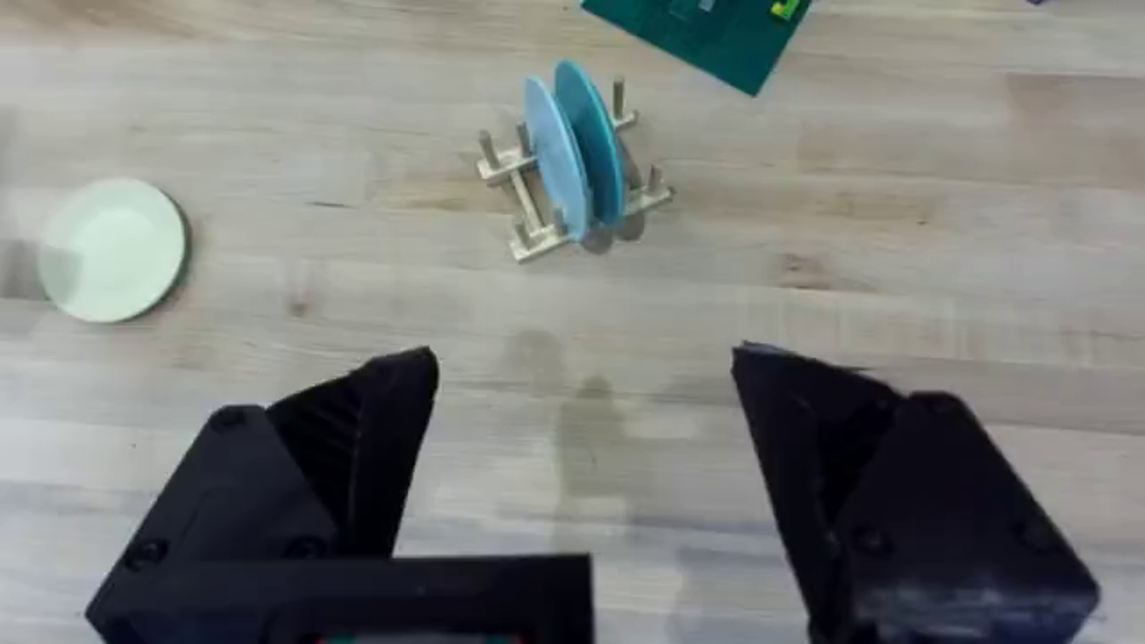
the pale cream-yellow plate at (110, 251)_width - 126 millimetres
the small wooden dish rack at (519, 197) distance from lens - 503 millimetres
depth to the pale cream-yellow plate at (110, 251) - 511 millimetres
